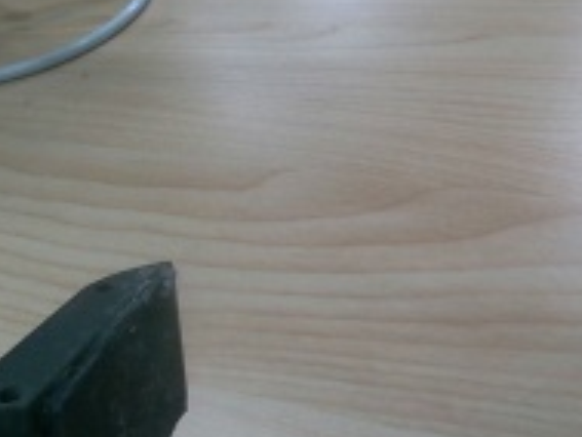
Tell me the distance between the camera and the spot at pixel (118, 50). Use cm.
32.2 centimetres

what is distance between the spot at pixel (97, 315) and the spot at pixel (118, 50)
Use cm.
25.8 centimetres

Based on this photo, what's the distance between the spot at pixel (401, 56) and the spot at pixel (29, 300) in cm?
16.4 centimetres

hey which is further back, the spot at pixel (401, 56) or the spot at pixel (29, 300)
The spot at pixel (401, 56)

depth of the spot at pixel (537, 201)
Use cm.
19.8 centimetres

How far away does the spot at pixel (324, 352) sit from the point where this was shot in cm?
17.6 centimetres

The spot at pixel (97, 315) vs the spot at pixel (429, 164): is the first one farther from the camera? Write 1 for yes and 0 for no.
0

